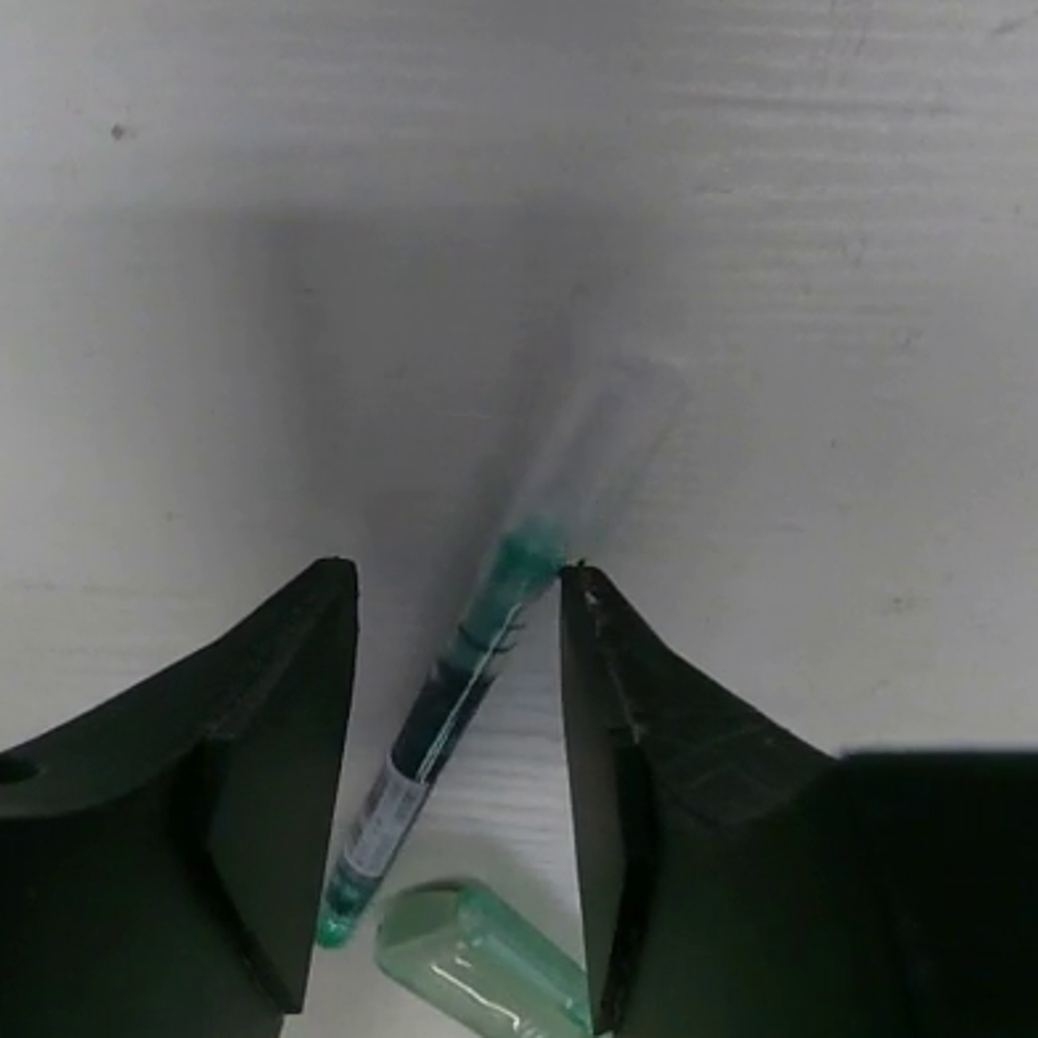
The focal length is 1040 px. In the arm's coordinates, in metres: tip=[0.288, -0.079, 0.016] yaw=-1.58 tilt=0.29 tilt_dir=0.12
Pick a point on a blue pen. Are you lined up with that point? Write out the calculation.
Blue pen: at (597, 456)
Going straight down, the gripper lands at: (456, 557)
Error right in the picture ≈ 0.020 m
Error up in the picture ≈ 0.019 m
Picture right, in the arm's axes = (cos(yaw), sin(yaw)) = (cos(-1.58), sin(-1.58)) = (-0.009, -1.000)
Picture up, in the arm's axes = (-sin(yaw), cos(yaw)) = (1.000, -0.009)
Move = error right × picture right + error up × picture up = 0.020 × (-0.009, -1.000) + 0.019 × (1.000, -0.009) = (0.019, -0.020) m
New position = tip + move = (0.288, -0.079) + (0.019, -0.020) = (0.307, -0.099) m
Length of the move = √(0.019² + (-0.020)²) = 0.028 m
Lined up (within 0.02 m)? 0.028 ≥ 0.02, so no
